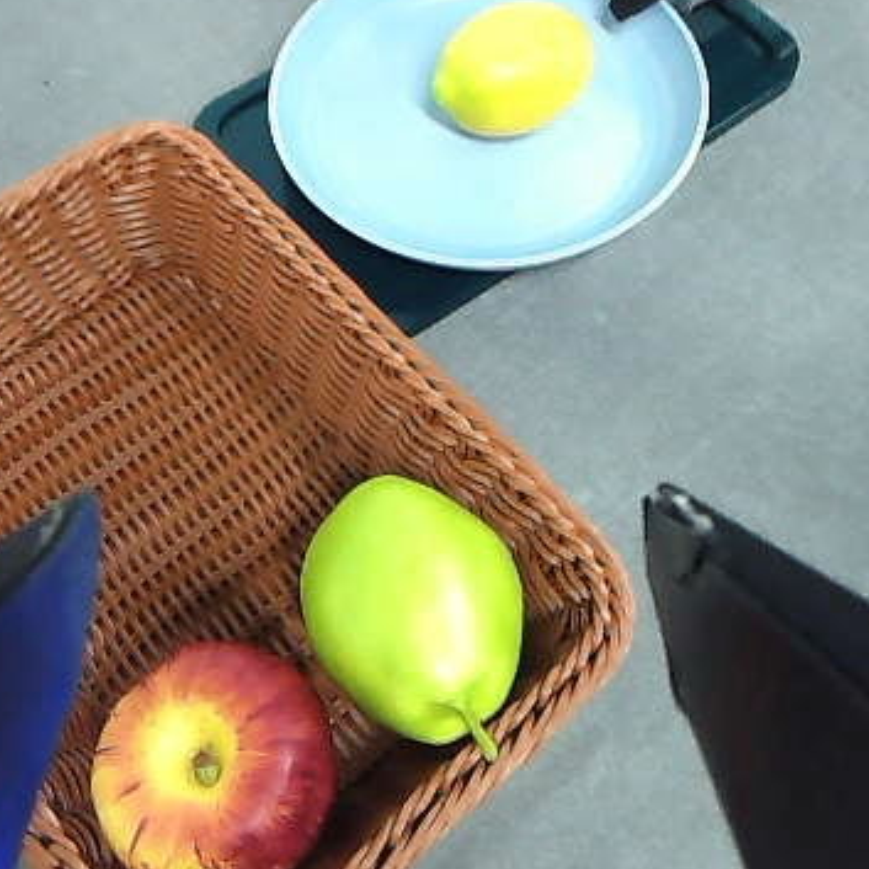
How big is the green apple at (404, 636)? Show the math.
True span ≈ 7.2 cm
Edges: (383, 723), (440, 493)
Span in pixels = sqrt((440 - 383)^2 + (723 - 493)^2) = 237 px
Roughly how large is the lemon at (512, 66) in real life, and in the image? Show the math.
True span ≈ 6.9 cm
Edges: (458, 121), (568, 11)
Span in pixels = sqrt((568 - 458)^2 + (121 - 11)^2) = 156 px
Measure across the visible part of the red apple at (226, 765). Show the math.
True span ≈ 7.2 cm
Edges: (94, 765), (336, 765)
Span in pixels = 336 - 94 = 242 px
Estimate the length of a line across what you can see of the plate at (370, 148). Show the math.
True span ≈ 20.2 cm
Edges: (269, 103), (707, 103)
Span in pixels = 707 - 269 = 438 px
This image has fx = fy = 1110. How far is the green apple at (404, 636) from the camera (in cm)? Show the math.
Depth = focal length * true span / span in pixels = 1110 * 7.2 / 237 = 33.7 cm
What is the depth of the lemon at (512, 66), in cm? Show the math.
Depth = focal length * true span / span in pixels = 1110 * 6.9 / 156 = 49.1 cm
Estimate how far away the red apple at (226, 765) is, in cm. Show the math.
Depth = focal length * true span / span in pixels = 1110 * 7.2 / 242 = 33.0 cm
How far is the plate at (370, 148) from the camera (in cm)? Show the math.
Depth = focal length * true span / span in pixels = 1110 * 20.2 / 438 = 51.2 cm
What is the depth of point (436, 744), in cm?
36.0
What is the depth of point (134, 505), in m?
0.441
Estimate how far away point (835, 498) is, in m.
0.436
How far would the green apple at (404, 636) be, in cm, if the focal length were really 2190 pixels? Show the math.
Depth = focal length * true span / span in pixels = 2190 * 7.2 / 237 = 66.5 cm
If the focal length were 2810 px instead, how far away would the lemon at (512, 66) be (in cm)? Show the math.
Depth = focal length * true span / span in pixels = 2810 * 6.9 / 156 = 124.3 cm
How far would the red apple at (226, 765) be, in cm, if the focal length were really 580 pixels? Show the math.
Depth = focal length * true span / span in pixels = 580 * 7.2 / 242 = 17.3 cm
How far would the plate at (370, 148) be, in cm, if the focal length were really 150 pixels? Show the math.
Depth = focal length * true span / span in pixels = 150 * 20.2 / 438 = 6.9 cm
